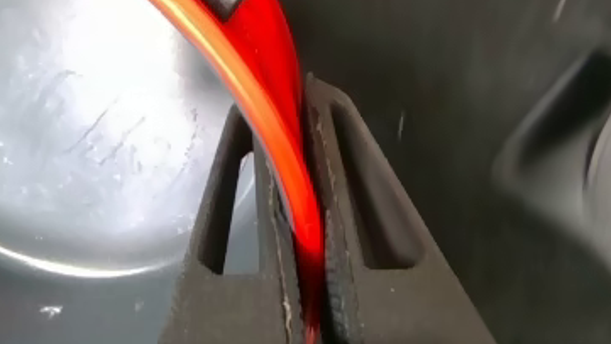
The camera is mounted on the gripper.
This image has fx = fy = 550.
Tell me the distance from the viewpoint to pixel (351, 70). Looks like 0.245 metres.
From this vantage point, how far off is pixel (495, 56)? 0.242 metres, roughly.
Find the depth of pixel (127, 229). 0.149 metres, roughly.
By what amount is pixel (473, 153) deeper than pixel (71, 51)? 0.133 metres farther.
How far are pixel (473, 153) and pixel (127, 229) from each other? Around 0.164 metres.
